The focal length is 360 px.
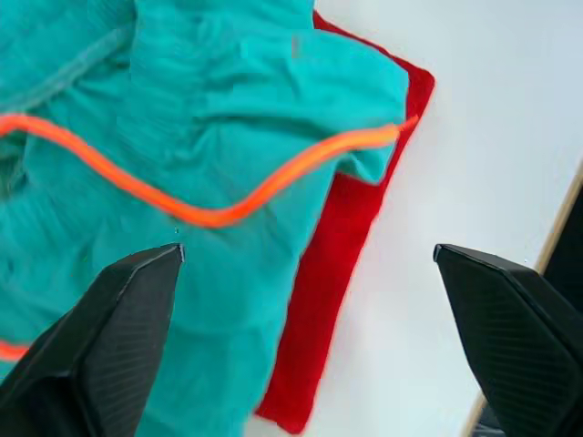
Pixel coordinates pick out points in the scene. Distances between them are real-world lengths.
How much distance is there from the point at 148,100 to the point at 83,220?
0.187ft

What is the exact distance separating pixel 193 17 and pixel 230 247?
4.14 inches

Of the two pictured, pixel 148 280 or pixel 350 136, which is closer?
pixel 148 280

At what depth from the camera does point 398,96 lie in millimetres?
139

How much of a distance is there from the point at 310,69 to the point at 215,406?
0.130 meters

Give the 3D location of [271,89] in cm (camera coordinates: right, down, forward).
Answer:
(-0.9, -4.8, 14.0)

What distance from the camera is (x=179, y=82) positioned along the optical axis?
14.9 centimetres

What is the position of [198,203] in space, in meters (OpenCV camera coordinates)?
(-0.037, -0.004, 0.137)

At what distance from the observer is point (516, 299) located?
0.070 meters

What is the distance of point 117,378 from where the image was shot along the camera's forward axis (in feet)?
0.212

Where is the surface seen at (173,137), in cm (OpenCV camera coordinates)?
(-4.9, -3.1, 14.4)

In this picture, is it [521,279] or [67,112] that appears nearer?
[521,279]

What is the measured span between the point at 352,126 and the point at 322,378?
0.119m

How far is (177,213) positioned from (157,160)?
0.084ft

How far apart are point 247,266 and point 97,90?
0.108 m

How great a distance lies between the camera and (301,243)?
13.1cm

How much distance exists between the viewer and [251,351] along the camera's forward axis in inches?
5.09

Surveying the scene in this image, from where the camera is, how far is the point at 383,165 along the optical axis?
13.9 centimetres

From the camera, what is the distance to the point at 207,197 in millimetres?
137

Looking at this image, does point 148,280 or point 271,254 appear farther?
point 271,254

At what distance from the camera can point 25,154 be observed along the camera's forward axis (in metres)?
0.151
